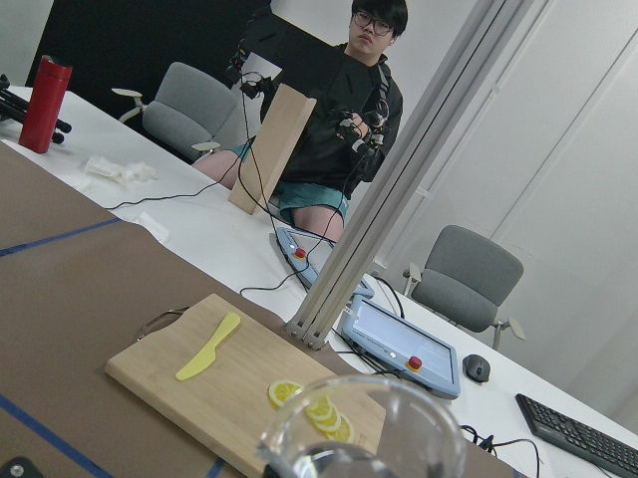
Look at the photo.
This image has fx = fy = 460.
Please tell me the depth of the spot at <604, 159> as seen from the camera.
232 centimetres
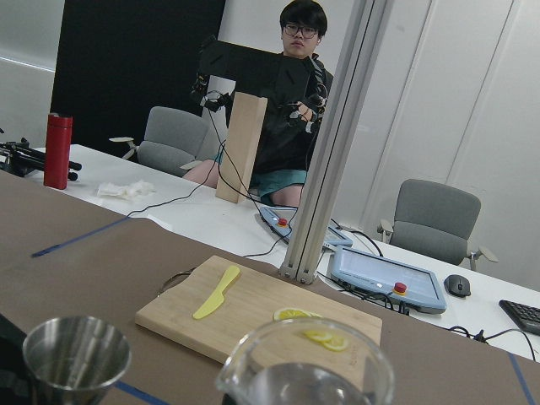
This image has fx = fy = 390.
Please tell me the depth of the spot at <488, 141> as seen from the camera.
236 centimetres
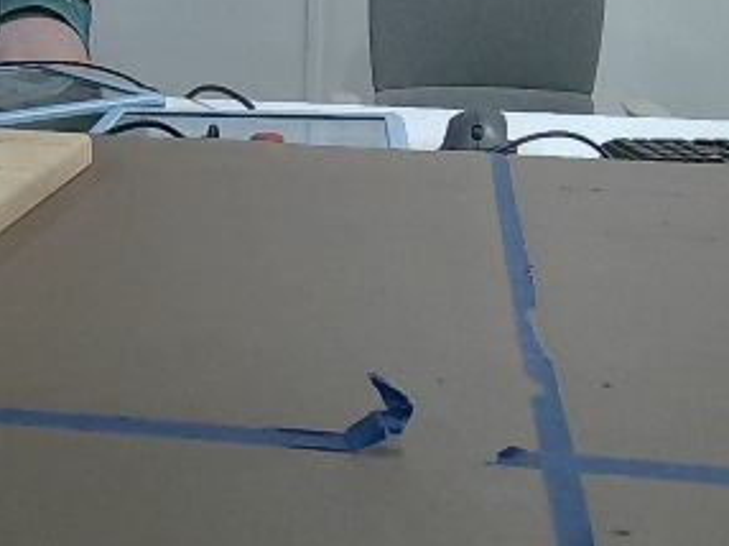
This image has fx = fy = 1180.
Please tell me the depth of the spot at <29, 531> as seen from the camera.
30 centimetres
